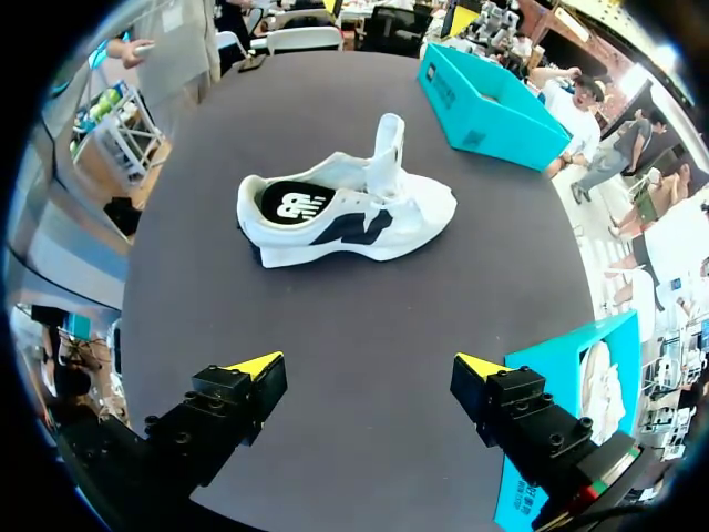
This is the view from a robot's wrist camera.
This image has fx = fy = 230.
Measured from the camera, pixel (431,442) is 24.8 cm away.
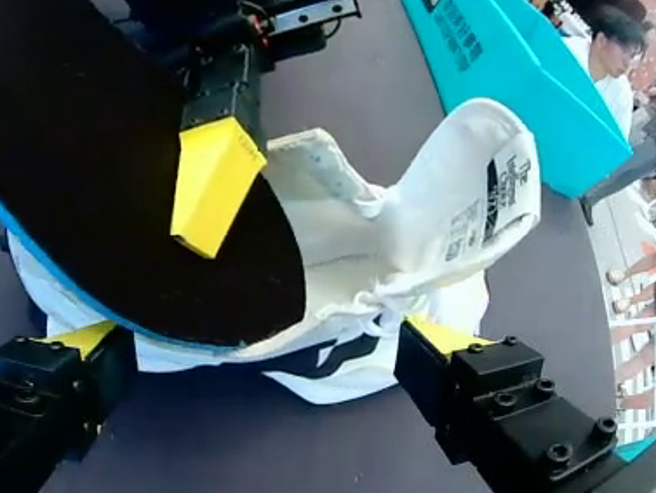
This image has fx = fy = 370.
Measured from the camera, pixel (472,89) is 37.8 cm away.
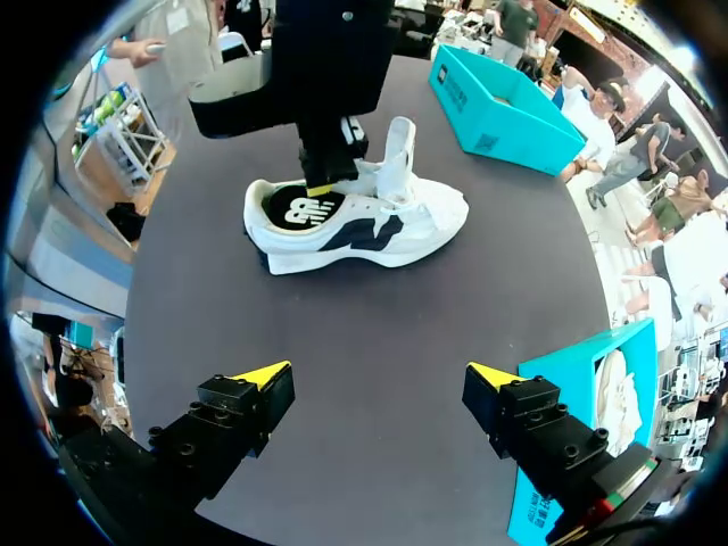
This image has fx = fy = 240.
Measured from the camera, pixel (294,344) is 27.2 cm away.
